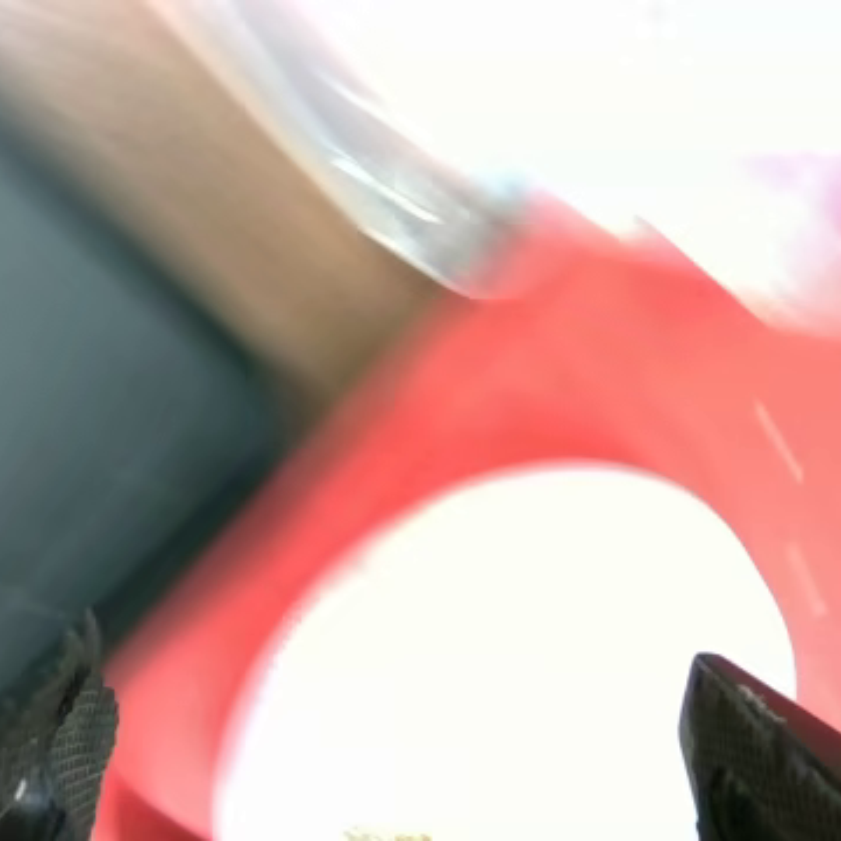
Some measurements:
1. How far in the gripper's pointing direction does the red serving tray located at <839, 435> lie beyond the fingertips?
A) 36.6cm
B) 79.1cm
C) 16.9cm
C)
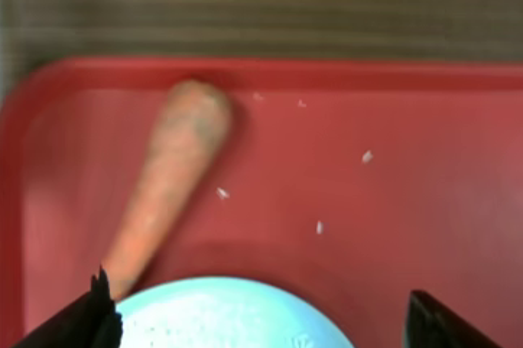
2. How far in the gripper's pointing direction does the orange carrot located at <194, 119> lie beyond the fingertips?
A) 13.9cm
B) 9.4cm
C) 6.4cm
A)
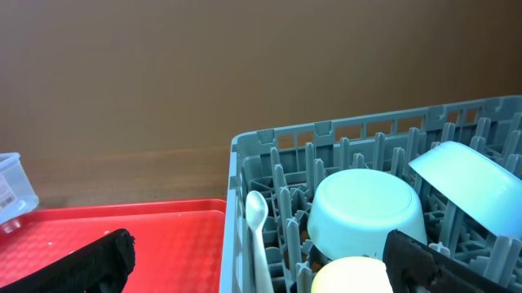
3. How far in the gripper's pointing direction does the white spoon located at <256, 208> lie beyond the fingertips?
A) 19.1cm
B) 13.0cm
A)
